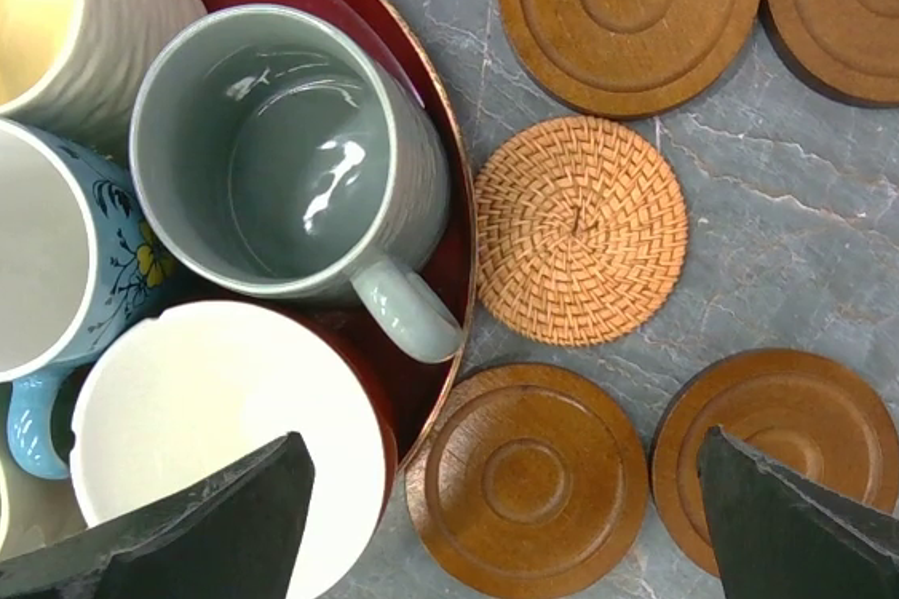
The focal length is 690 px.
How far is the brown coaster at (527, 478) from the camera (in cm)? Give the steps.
True size: about 10.9 cm
Opposite edges: (474, 588), (590, 382)
Size in the image = sqrt((590 - 474)^2 + (588 - 382)^2) = 236 px
Distance from the camera = focal length * true size / size in the image = 690 * 10.9 / 236 = 31.9 cm
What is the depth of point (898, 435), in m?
0.310
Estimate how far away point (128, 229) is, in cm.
22.2
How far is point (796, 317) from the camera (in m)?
0.307
